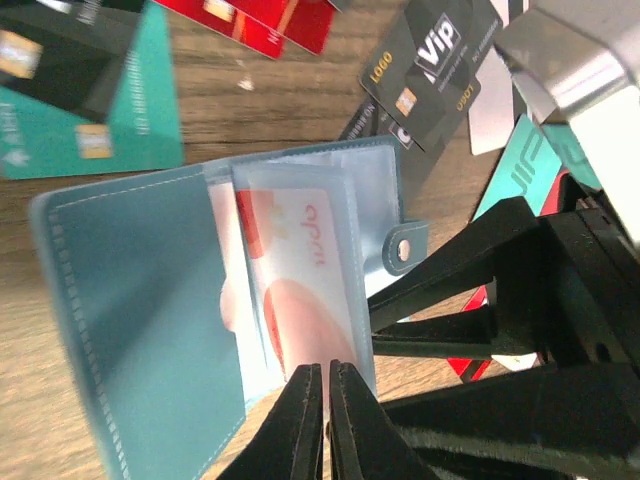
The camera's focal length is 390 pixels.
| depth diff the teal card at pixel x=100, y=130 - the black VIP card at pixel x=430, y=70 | -0.062 m |
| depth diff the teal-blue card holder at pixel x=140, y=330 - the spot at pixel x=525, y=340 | -0.032 m |
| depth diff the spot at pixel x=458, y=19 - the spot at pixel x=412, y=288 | 0.064 m |
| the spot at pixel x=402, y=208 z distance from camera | 0.188 m |
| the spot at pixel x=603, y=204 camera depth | 0.116 m |
